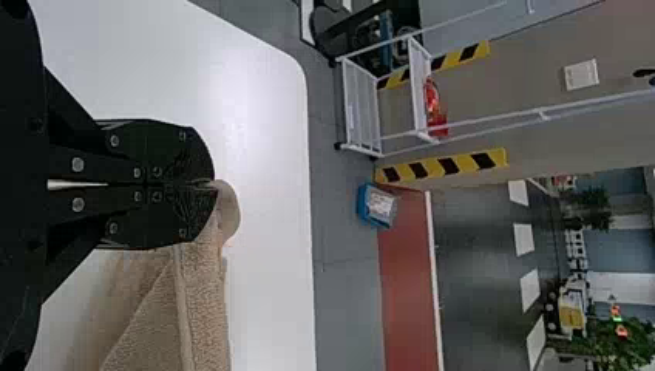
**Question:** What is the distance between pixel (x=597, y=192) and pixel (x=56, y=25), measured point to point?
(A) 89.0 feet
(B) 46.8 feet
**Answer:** B

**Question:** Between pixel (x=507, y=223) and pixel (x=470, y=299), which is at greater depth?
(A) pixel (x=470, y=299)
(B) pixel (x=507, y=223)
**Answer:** B

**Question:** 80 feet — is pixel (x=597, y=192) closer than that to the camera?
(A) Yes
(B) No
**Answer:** A

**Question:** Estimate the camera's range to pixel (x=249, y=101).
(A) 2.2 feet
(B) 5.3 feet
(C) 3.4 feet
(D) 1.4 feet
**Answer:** D

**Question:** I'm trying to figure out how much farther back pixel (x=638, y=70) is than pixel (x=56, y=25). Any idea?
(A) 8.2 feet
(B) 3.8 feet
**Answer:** B

